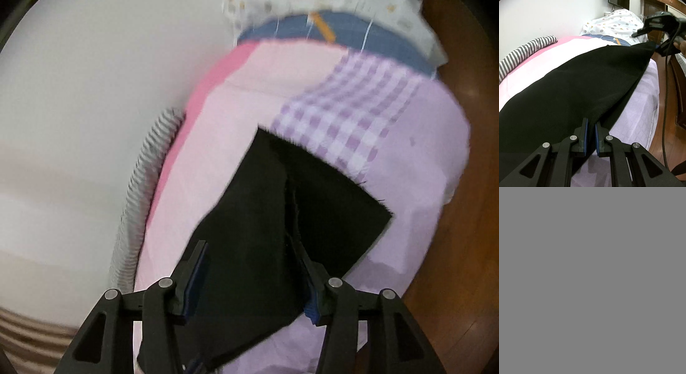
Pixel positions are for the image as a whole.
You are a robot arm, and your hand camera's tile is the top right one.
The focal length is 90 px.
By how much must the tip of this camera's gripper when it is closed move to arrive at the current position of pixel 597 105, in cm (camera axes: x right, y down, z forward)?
(1.0, -2.3, 0.8)

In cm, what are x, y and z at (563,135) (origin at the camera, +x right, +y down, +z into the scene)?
(-4.2, 6.1, 11.4)

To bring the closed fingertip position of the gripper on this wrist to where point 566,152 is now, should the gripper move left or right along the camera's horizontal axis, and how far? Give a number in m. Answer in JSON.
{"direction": "left", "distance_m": 0.017}

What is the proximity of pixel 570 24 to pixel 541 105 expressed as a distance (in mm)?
761

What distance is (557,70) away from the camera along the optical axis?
8.51 inches

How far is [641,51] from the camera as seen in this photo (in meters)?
0.202

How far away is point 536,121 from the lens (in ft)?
0.411

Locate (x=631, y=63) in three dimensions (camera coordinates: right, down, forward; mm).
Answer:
(107, -81, 216)

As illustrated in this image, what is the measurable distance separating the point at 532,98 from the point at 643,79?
0.879 feet

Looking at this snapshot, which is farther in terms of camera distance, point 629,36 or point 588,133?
point 629,36

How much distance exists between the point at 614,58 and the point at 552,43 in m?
0.420

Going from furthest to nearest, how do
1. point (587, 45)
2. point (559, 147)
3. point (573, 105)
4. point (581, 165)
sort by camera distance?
point (587, 45)
point (573, 105)
point (581, 165)
point (559, 147)

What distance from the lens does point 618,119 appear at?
13.9cm

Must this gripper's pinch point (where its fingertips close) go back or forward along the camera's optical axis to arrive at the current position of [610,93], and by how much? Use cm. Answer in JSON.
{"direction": "forward", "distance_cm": 2.6}

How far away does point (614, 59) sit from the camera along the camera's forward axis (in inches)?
9.10

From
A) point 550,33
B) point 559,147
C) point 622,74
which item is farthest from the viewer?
point 550,33

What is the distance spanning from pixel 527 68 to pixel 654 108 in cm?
43.1

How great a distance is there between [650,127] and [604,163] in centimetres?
10.5

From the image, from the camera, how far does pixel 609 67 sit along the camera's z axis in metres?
0.211

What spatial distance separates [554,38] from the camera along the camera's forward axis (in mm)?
426

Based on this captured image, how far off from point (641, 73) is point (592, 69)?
133mm

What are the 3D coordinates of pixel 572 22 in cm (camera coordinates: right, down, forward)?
(-17.3, -62.4, 58.2)

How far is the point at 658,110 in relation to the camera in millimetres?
186

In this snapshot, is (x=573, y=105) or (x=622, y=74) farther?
(x=622, y=74)

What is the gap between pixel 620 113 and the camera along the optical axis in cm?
13.5

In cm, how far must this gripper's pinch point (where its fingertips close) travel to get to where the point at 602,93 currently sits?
5.3

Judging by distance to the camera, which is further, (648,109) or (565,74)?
(565,74)
